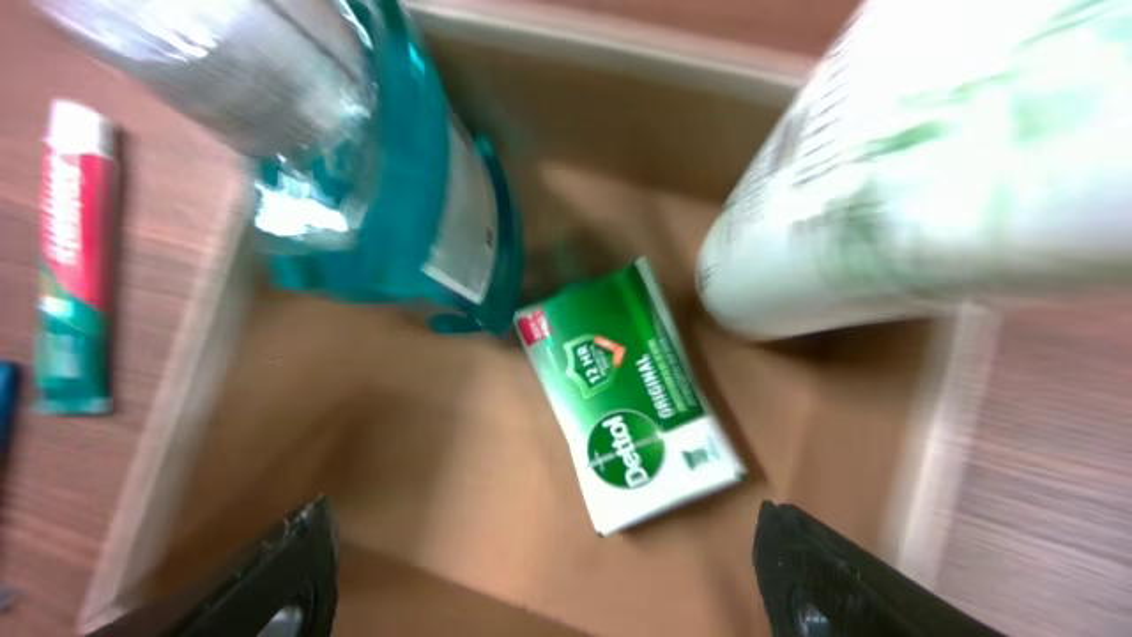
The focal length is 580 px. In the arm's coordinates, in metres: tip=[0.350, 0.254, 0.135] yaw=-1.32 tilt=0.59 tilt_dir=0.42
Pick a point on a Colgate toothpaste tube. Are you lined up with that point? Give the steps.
Colgate toothpaste tube: at (80, 168)
Where the gripper would land: (596, 461)
Offset right in the image ≈ -0.241 m
Offset up in the image ≈ 0.126 m
Image right, in the arm's axes = (cos(yaw), sin(yaw)) = (cos(-1.32), sin(-1.32)) = (0.248, -0.969)
Image up, in the arm's axes = (-sin(yaw), cos(yaw)) = (0.969, 0.248)
Move = offset right * image right + offset up * image up = -0.241 * (0.248, -0.969) + 0.126 * (0.969, 0.248) = (0.062, 0.265) m
New position = tip + move = (0.350, 0.254) + (0.062, 0.265) = (0.412, 0.519) m
Length of the move = sqrt(0.062^2 + 0.265^2) = 0.272 m
Lined up (within 0.02 m)? 0.272 >= 0.02, so no
